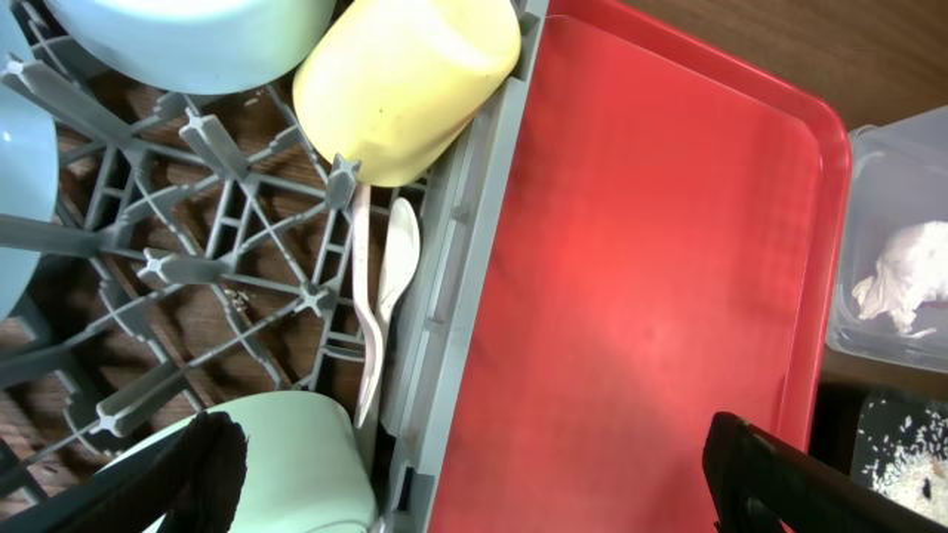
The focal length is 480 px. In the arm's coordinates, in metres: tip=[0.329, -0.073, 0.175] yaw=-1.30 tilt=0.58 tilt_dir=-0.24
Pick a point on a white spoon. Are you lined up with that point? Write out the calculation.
White spoon: at (394, 274)
Going straight down, the gripper lands at: (384, 352)
Gap right in the image: about 0.008 m
Gap up in the image: about 0.036 m
Image right, in the arm's axes = (cos(yaw), sin(yaw)) = (cos(-1.30), sin(-1.30)) = (0.267, -0.964)
Image up, in the arm's axes = (-sin(yaw), cos(yaw)) = (0.964, 0.267)
Move = gap right * image right + gap up * image up = 0.008 * (0.267, -0.964) + 0.036 * (0.964, 0.267) = (0.037, 0.002) m
New position = tip + move = (0.329, -0.073) + (0.037, 0.002) = (0.366, -0.071) m
Distance to move = sqrt(0.037^2 + 0.002^2) = 0.037 m
Lined up (within 0.02 m)? 0.037 >= 0.02, so no
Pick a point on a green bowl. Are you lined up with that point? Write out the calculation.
Green bowl: at (274, 459)
Going straight down, the gripper lands at: (384, 352)
Gap right in the image: about -0.042 m
Gap up in the image: about -0.030 m
Image right, in the arm's axes = (cos(yaw), sin(yaw)) = (cos(-1.30), sin(-1.30)) = (0.267, -0.964)
Image up, in the arm's axes = (-sin(yaw), cos(yaw)) = (0.964, 0.267)
Move = gap right * image right + gap up * image up = -0.042 * (0.267, -0.964) + (-0.030) * (0.964, 0.267) = (-0.040, 0.032) m
New position = tip + move = (0.329, -0.073) + (-0.040, 0.032) = (0.289, -0.041) m
Distance to move = sqrt((-0.040)^2 + 0.032^2) = 0.051 m
Lined up (within 0.02 m)? 0.051 >= 0.02, so no
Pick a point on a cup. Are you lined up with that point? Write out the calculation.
Cup: at (408, 82)
Going straight down, the gripper lands at: (384, 352)
Gap right in the image: about 0.000 m
Gap up in the image: about 0.106 m
Image right, in the arm's axes = (cos(yaw), sin(yaw)) = (cos(-1.30), sin(-1.30)) = (0.267, -0.964)
Image up, in the arm's axes = (-sin(yaw), cos(yaw)) = (0.964, 0.267)
Move = gap right * image right + gap up * image up = 0.000 * (0.267, -0.964) + 0.106 * (0.964, 0.267) = (0.102, 0.028) m
New position = tip + move = (0.329, -0.073) + (0.102, 0.028) = (0.431, -0.045) m
Distance to move = sqrt(0.102^2 + 0.028^2) = 0.106 m
Lined up (within 0.02 m)? 0.106 >= 0.02, so no
